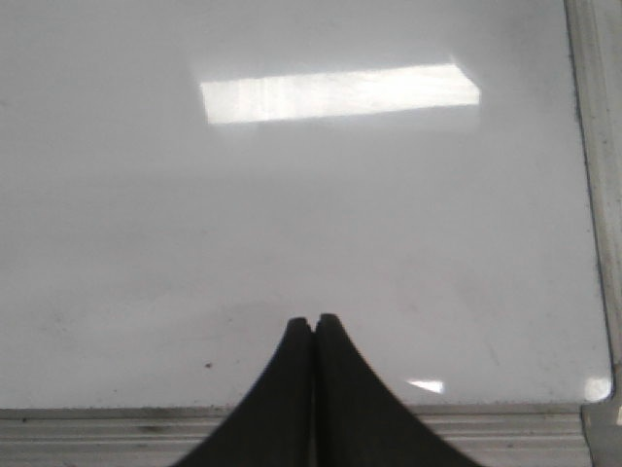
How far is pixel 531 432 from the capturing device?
0.457 ft

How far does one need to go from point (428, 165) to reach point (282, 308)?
0.219 ft

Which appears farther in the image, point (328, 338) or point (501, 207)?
point (501, 207)

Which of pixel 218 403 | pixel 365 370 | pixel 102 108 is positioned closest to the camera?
pixel 365 370

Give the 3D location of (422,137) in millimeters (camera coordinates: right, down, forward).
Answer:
(36, -29, 159)

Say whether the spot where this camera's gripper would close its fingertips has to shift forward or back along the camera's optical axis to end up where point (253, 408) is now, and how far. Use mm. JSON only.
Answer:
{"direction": "back", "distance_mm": 41}

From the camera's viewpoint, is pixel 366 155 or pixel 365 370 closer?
pixel 365 370

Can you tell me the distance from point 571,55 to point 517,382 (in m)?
0.110

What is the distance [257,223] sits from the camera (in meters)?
0.156

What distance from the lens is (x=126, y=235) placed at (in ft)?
0.518

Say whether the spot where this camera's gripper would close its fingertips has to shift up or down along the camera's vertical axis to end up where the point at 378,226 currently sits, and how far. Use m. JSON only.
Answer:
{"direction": "up", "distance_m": 0.031}

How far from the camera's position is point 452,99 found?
0.530ft

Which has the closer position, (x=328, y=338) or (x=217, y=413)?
(x=328, y=338)

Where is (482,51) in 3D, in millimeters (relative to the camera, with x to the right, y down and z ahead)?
(58, -59, 165)

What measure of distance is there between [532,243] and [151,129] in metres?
0.131

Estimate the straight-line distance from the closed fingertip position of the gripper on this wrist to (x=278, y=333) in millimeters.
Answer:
36

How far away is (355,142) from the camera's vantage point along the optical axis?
0.160m

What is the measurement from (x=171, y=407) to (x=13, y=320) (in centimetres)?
5.9

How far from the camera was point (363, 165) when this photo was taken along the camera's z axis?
6.23 inches

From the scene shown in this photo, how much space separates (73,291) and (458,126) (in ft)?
0.451

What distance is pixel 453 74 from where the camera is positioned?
163mm

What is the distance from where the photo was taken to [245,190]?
158mm

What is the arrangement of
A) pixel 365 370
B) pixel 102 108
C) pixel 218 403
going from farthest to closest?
pixel 102 108 > pixel 218 403 > pixel 365 370

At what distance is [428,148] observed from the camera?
0.521ft

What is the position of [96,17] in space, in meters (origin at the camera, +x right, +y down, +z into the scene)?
(-0.077, -0.073, 0.170)

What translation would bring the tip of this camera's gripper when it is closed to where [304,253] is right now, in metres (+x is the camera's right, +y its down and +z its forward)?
(-0.004, -0.022, 0.036)

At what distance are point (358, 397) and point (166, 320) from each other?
9.3 cm
